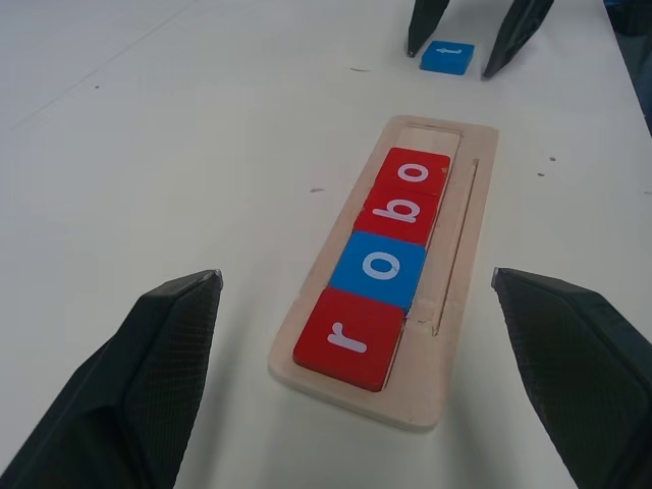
- How far off is the surface at (530, 226) from the surface at (529, 290)?
- 9.2 cm
- How far off is the surface at (393, 152) from the surface at (360, 308)?
- 9.0 cm
- How far off is the surface at (388, 181) from the surface at (365, 305)?
- 6.6 cm
- Depth of the surface at (388, 181) from the viewer?
- 17.7 cm
- Give me the range from the camera to the surface at (360, 308).
- 13.3 cm
- Compute the depth of the surface at (529, 290) in camera coordinates.
- 8.8 cm
